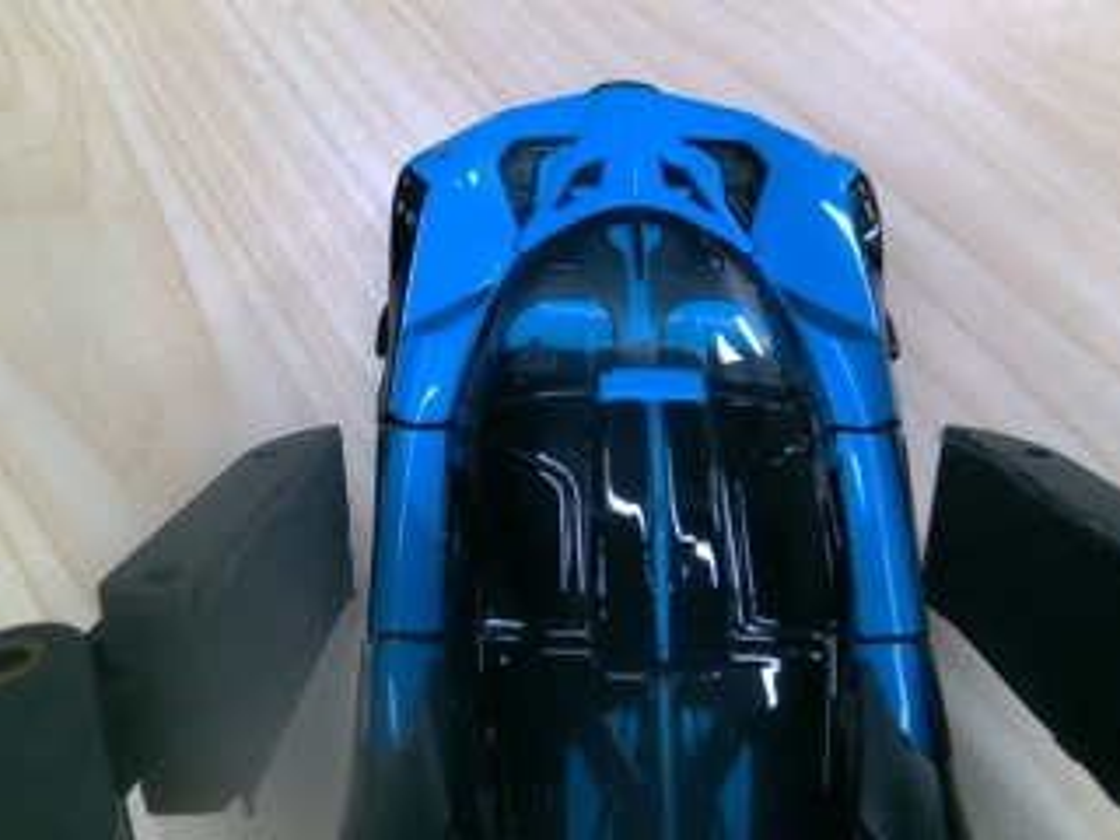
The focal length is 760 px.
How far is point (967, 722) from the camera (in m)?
0.101
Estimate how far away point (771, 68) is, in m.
0.143
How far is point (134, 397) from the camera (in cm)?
11.9
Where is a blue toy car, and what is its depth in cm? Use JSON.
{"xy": [649, 673], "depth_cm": 6.8}
